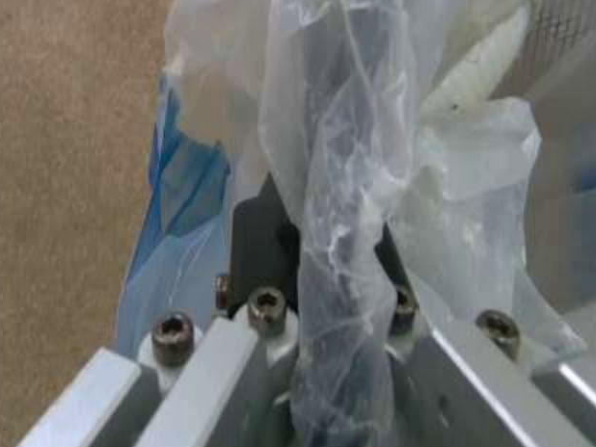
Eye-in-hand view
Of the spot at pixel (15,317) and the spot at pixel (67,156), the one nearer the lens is the spot at pixel (15,317).
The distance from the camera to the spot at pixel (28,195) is 39.6 centimetres.
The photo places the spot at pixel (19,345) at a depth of 35.6 centimetres.
